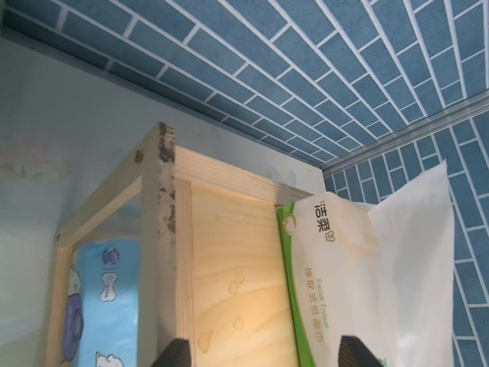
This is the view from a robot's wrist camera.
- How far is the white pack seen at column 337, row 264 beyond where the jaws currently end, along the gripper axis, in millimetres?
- roughly 61 mm
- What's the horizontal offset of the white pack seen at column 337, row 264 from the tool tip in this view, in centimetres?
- right: 4.5 cm
